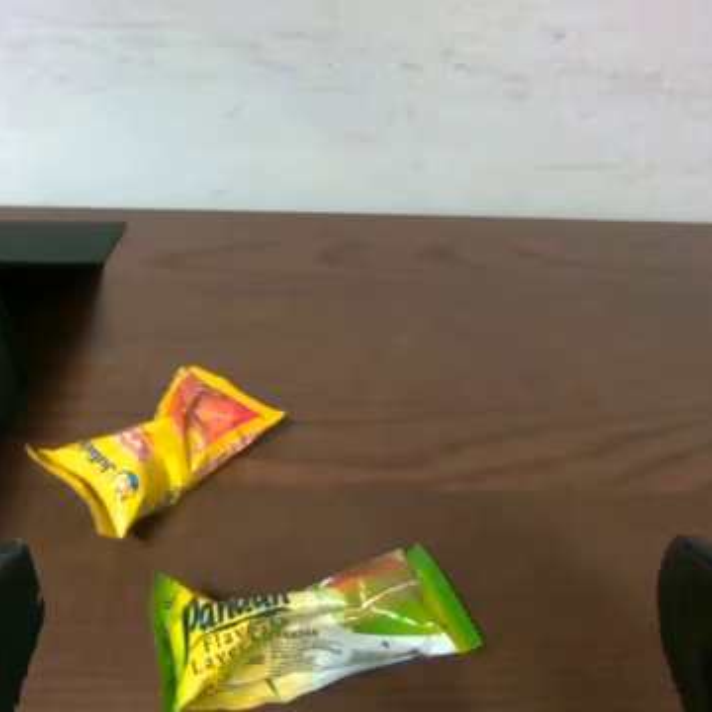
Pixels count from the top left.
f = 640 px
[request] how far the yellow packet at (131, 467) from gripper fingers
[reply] The distance from the fingertips to the yellow packet at (131, 467) is 0.216 m.
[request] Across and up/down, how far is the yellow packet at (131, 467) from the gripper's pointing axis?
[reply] The sideways and vertical offset from the gripper's axis to the yellow packet at (131, 467) is 0.094 m left and 0.096 m down.
